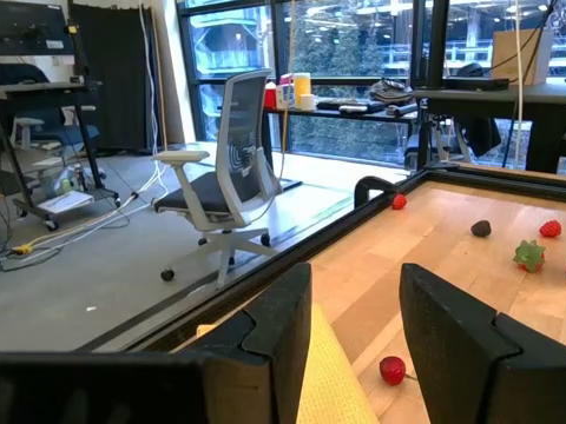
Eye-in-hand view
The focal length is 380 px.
How far are the surface at x=239, y=151 and the surface at x=498, y=125 from each other?
Answer:
2.09 metres
Depth of the surface at x=27, y=270 from the viewer?
Answer:
2.39 metres
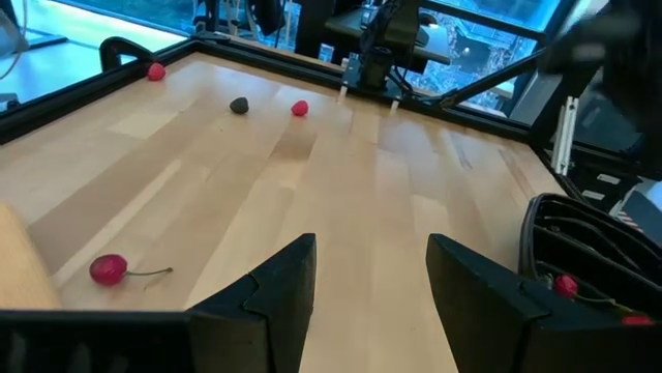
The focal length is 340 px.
How far are the surface at x=326, y=336 and the surface at x=144, y=239 from each other?
Answer:
0.17 metres
Depth of the surface at x=144, y=239 from the viewer?
Answer:
0.28 metres
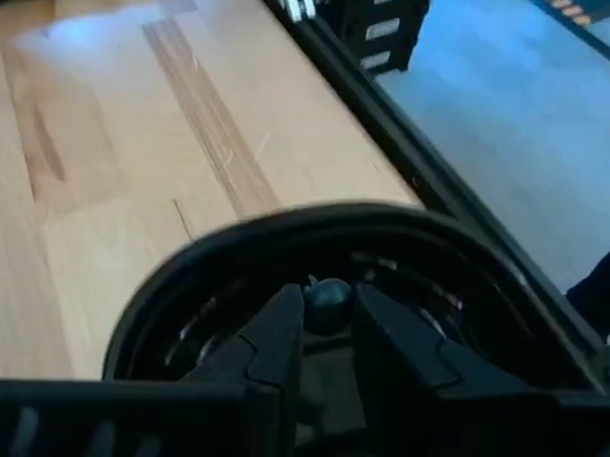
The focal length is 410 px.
How far are the surface at x=604, y=234 and the surface at x=308, y=109 from each other?
Answer:
1.14 metres
Depth of the surface at x=445, y=250 from the viewer?
Answer:
0.16 metres
